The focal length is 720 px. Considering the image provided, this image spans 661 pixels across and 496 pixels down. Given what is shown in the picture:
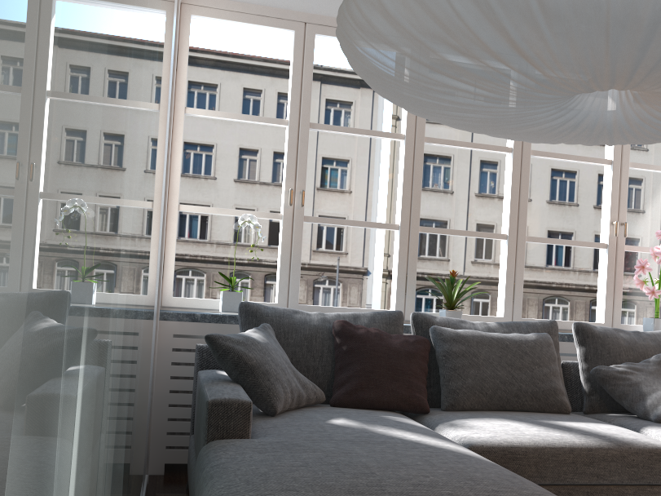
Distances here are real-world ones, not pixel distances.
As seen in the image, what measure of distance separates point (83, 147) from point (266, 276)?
59.0 m

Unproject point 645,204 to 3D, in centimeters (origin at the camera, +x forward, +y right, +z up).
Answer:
(4988, 2198, 305)

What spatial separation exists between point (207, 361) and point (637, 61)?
7.87ft

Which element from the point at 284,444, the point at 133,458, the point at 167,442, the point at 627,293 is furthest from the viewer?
the point at 627,293

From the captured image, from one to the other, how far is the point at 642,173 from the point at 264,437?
53.0 m

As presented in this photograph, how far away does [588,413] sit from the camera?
11.8 ft

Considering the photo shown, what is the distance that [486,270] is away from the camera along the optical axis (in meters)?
53.0

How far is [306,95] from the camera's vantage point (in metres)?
4.14

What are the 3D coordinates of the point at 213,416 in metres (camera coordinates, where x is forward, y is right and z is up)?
(2.39, -0.39, -0.56)

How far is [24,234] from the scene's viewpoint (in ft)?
1.25

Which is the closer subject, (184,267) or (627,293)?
(627,293)

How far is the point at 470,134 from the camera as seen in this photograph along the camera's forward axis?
54.3 m

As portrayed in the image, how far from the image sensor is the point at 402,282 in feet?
13.7

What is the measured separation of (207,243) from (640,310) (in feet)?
111

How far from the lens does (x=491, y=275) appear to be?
52.9 m

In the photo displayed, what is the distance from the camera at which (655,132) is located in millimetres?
2069

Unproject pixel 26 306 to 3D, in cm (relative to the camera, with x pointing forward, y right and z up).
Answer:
(40, -16, -3)

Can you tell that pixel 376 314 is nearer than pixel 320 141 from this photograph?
Yes

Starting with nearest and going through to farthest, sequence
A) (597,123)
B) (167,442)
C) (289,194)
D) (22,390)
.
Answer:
(22,390) < (597,123) < (167,442) < (289,194)

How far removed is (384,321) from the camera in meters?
3.53

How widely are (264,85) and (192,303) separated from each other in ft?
190

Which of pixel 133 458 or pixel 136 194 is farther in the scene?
pixel 133 458

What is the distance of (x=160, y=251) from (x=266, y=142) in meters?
57.5
